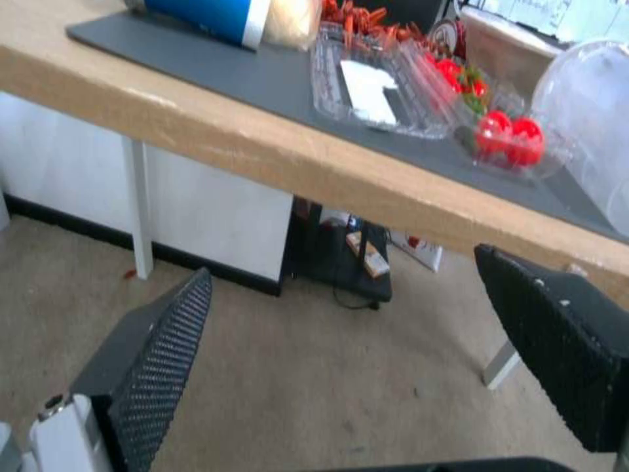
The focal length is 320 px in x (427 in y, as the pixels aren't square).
closer: the point at [521, 410] or the point at [555, 248]	the point at [555, 248]
camera-nearest of the point at [315, 267] and the point at [279, 126]	the point at [279, 126]
the point at [563, 297] distance from viewpoint	0.083 m
distance camera to the point at [399, 332]	1.174 m
the point at [521, 410] ↔ the point at [315, 267] distance	0.803 m
the point at [430, 391] camera range	1.040 m
